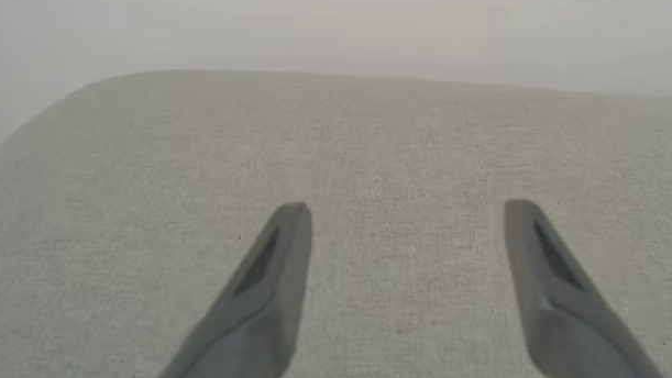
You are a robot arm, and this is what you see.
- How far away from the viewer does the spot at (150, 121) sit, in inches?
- The spot at (150, 121) sits about 17.5 inches away.
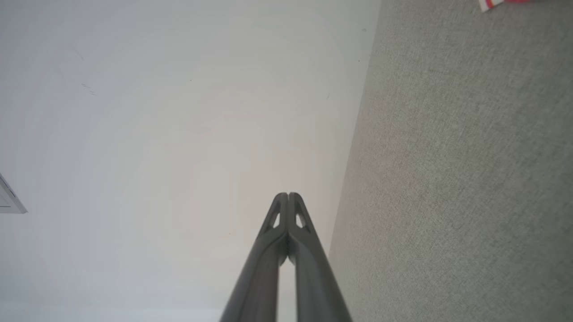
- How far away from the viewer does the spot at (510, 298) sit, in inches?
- The spot at (510, 298) sits about 4.6 inches away.
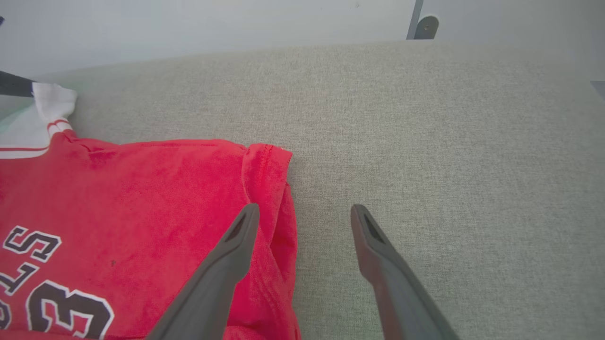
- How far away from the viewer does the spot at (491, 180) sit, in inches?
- The spot at (491, 180) sits about 7.2 inches away.
